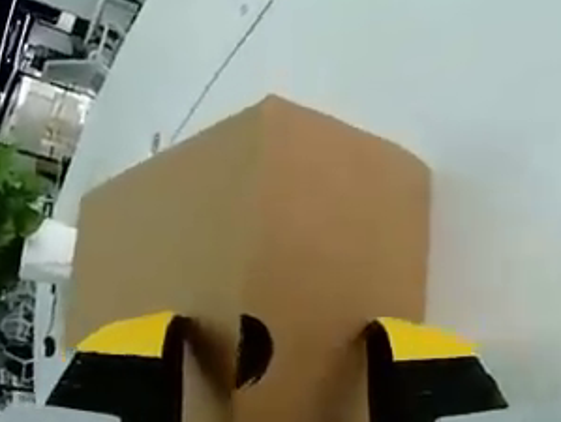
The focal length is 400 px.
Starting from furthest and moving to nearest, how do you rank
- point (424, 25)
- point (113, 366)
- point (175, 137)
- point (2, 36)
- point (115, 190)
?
point (2, 36) → point (175, 137) → point (115, 190) → point (424, 25) → point (113, 366)

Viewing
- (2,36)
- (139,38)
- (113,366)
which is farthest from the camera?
(2,36)

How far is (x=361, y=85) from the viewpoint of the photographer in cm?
21.8

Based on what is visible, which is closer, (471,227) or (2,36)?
(471,227)

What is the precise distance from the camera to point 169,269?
14.2 cm

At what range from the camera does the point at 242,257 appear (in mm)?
106

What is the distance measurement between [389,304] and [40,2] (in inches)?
243.53

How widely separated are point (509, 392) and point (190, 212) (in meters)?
0.14

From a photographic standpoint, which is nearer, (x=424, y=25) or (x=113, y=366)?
(x=113, y=366)

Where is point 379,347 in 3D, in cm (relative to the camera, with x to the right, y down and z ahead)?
(2.9, 4.1, 10.9)

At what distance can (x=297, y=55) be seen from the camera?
0.899ft

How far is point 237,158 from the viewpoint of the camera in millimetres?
119

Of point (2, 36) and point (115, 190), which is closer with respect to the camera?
point (115, 190)

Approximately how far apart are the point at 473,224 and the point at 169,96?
1.441 ft

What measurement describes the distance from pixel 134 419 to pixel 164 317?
1.85 inches

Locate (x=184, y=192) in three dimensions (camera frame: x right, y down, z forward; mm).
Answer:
(-35, -7, 144)

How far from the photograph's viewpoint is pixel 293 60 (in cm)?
27.7

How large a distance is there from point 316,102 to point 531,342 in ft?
0.62

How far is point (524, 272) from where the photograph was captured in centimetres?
12.9

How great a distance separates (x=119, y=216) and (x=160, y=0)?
678mm

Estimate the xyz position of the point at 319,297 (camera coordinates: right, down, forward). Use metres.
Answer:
(0.012, 0.026, 0.114)

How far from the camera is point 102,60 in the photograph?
96.57 inches

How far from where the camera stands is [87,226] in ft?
0.92
